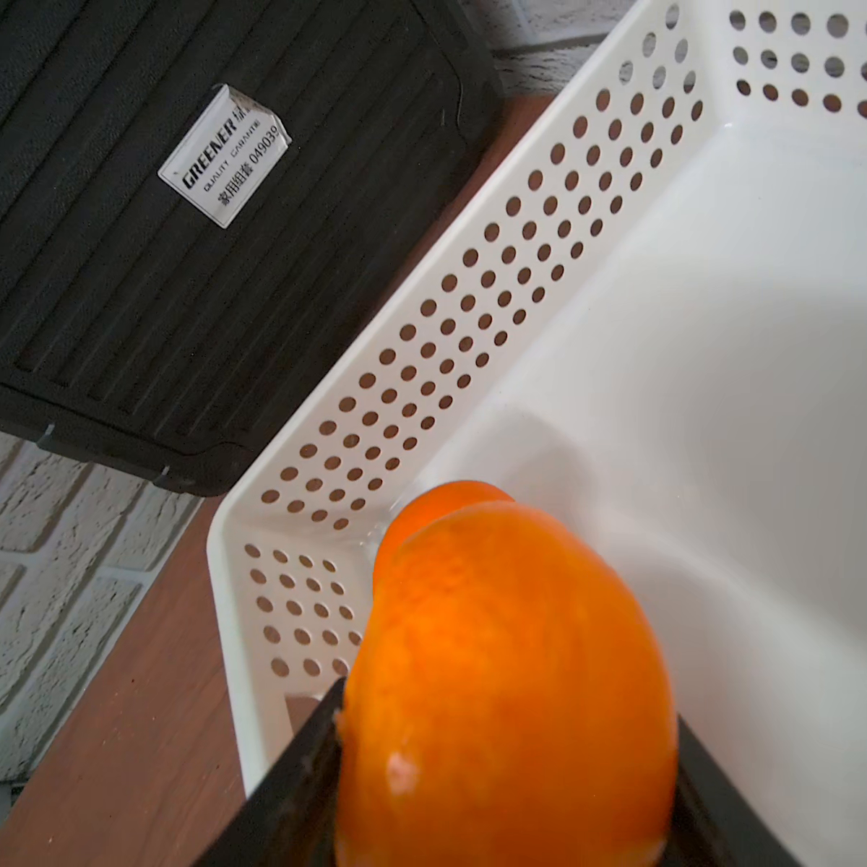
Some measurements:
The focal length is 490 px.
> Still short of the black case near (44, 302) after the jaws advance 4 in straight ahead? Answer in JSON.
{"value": true}
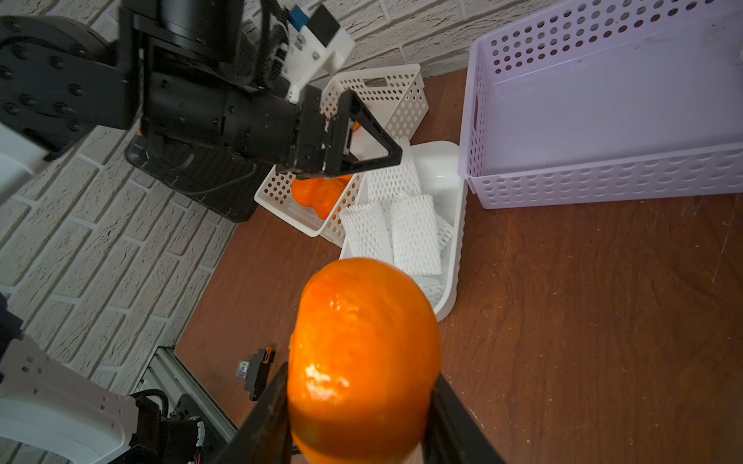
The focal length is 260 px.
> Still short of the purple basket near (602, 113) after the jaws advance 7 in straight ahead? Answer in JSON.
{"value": true}
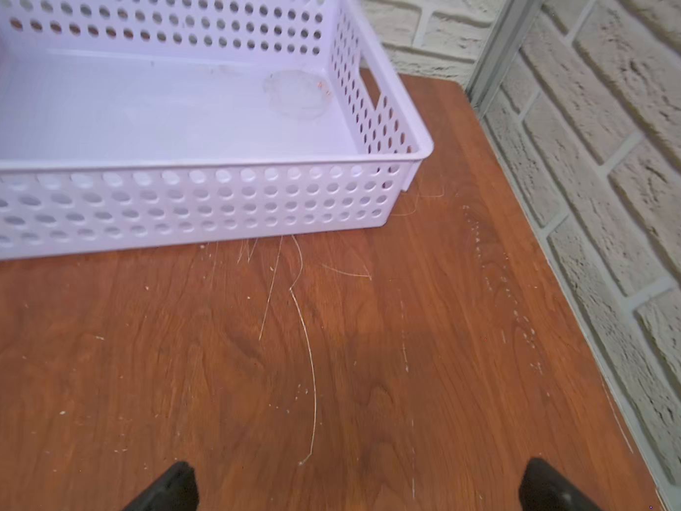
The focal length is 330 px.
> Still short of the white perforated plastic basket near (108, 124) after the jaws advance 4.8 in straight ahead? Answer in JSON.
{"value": true}
